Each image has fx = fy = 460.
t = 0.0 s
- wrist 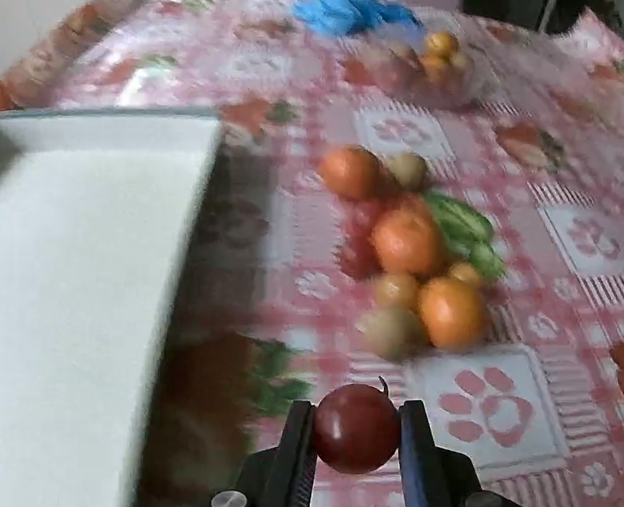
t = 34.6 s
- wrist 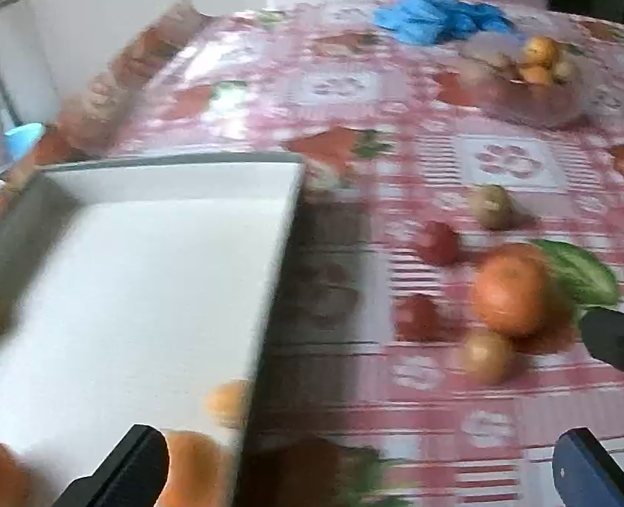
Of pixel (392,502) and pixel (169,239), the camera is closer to pixel (392,502).
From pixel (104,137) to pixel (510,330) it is 38 cm.
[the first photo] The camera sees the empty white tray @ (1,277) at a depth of 23 cm.
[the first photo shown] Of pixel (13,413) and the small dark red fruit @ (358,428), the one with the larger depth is pixel (13,413).
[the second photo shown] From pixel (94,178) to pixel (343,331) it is 22 cm.
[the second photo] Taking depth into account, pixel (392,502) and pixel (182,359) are 12 cm apart.
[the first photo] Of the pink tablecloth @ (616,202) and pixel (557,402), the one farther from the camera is the pink tablecloth @ (616,202).
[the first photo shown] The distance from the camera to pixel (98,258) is 25 cm.
